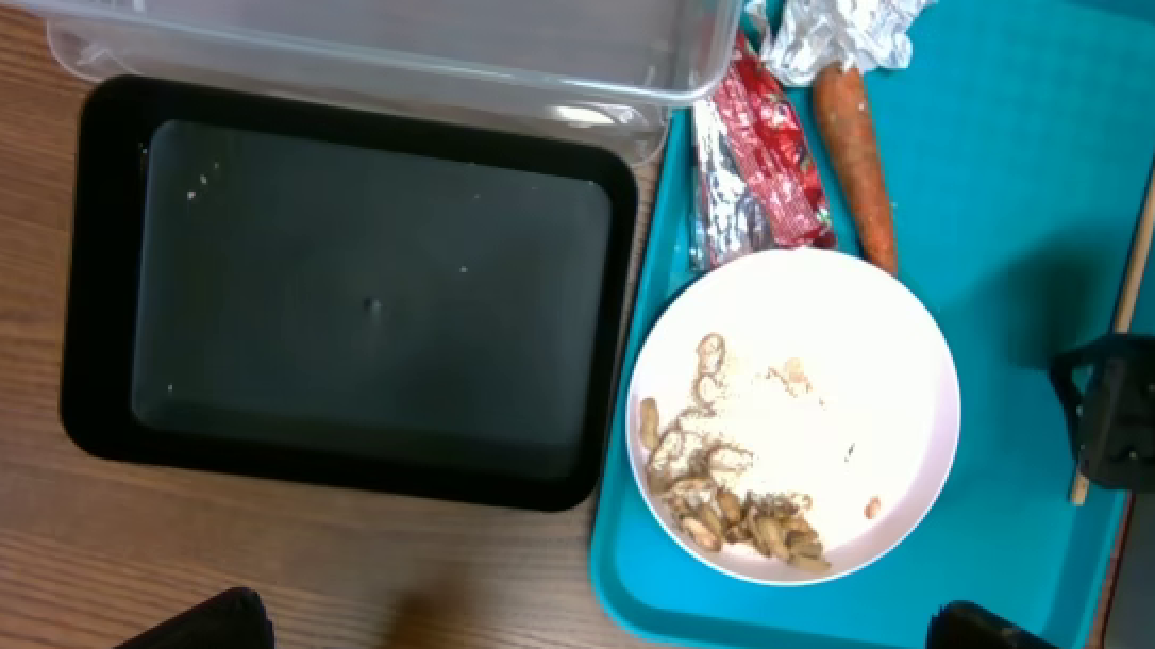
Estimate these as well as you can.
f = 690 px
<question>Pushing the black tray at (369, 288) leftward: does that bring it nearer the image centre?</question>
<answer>no</answer>
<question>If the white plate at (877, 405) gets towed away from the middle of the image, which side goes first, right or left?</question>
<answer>right</answer>
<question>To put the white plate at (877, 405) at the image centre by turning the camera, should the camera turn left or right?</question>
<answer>right</answer>
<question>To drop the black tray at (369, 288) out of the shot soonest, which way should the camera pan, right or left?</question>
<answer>right</answer>
